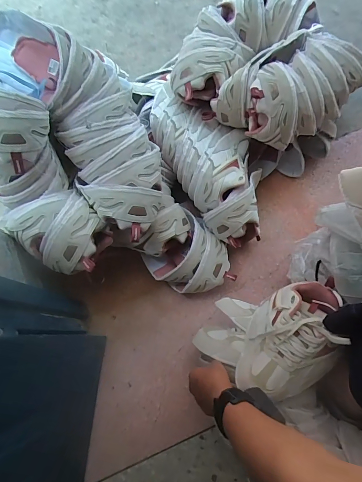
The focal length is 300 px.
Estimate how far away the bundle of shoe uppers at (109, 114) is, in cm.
54.3
